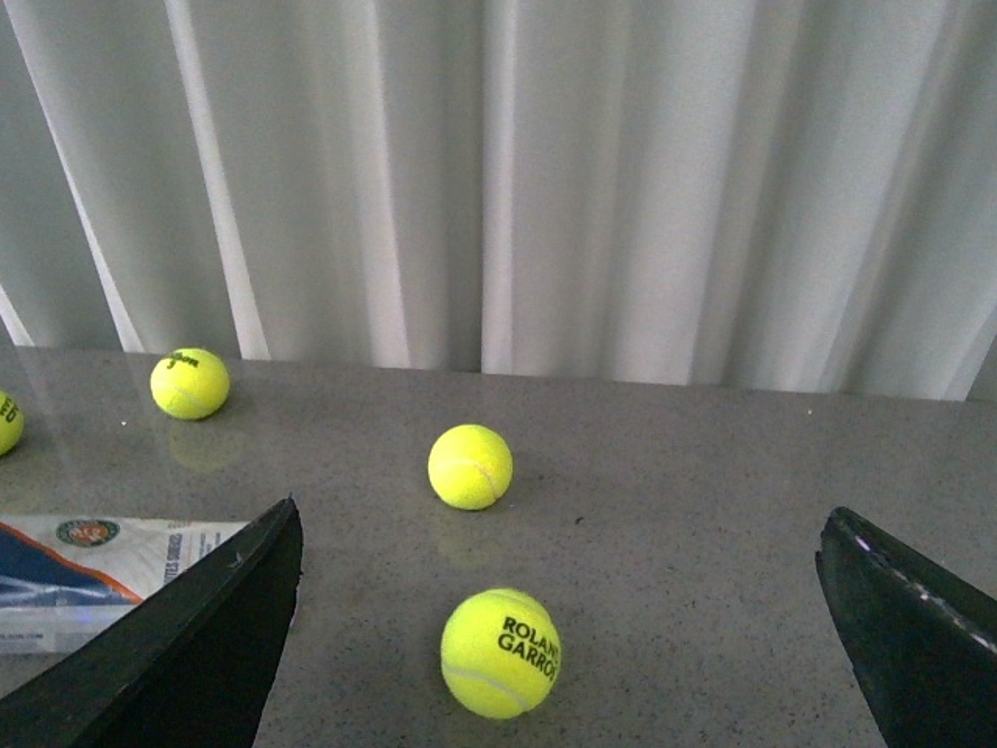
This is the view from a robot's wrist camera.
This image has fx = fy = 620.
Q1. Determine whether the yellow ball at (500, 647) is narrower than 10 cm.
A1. Yes

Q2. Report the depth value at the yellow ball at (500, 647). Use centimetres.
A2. Somewhere near 32.8 cm.

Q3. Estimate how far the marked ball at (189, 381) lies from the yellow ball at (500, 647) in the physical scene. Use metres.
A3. About 0.407 m.

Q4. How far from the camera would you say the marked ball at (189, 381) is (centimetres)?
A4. Around 57.6 cm.

